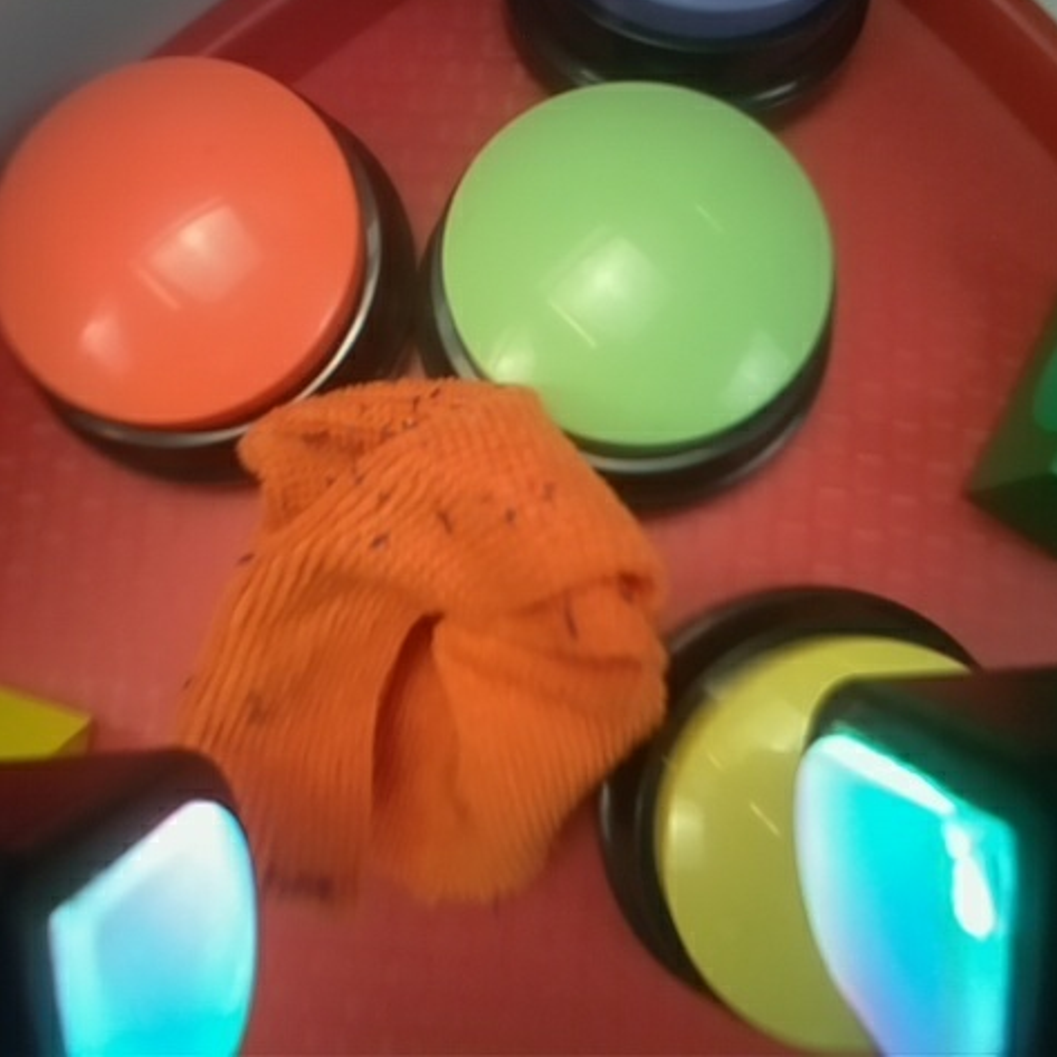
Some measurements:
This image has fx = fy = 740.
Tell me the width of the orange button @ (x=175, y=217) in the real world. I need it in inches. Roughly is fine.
Looks like 3in.
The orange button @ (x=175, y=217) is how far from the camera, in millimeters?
Close to 128mm.
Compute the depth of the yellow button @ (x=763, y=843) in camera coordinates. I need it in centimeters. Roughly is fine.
The depth is 12cm.
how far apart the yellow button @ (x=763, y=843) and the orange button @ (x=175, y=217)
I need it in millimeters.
Best guess: 149mm.
